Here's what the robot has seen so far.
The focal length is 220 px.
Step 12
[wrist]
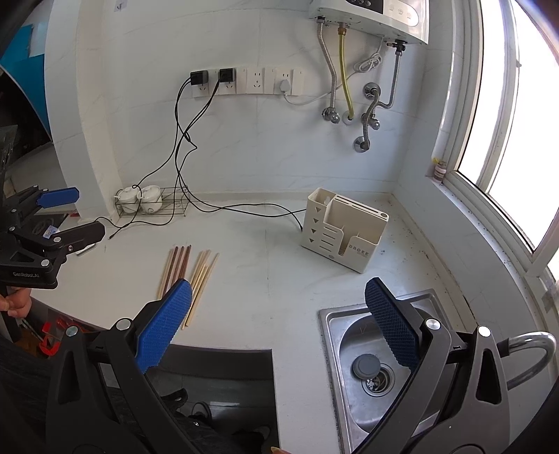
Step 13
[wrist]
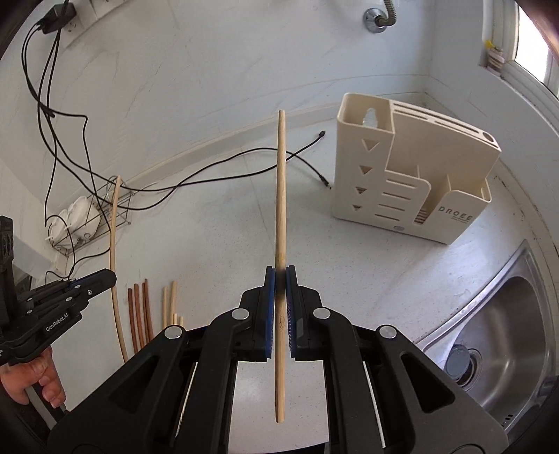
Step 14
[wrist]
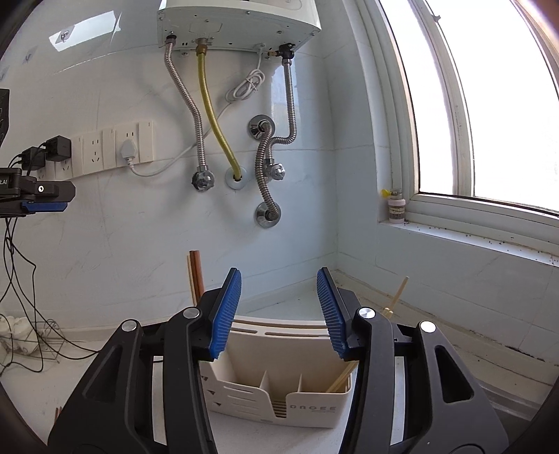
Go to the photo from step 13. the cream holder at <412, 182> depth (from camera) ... 20.6 cm
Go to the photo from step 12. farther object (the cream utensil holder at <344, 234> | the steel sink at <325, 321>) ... the cream utensil holder
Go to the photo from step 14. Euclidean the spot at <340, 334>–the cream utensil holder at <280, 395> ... 27.3 cm
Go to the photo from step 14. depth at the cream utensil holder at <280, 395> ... 24.1 cm
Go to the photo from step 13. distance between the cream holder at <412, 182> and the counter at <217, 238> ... 30.5 cm
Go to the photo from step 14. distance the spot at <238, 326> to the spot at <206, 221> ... 28.3 cm
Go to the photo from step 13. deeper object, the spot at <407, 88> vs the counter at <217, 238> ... the spot at <407, 88>
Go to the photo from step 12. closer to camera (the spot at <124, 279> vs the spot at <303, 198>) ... the spot at <124, 279>
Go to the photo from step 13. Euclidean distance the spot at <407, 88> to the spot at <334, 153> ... 35.7 cm
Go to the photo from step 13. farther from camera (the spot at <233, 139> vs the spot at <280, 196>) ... the spot at <233, 139>
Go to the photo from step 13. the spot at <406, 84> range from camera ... 43.3 cm
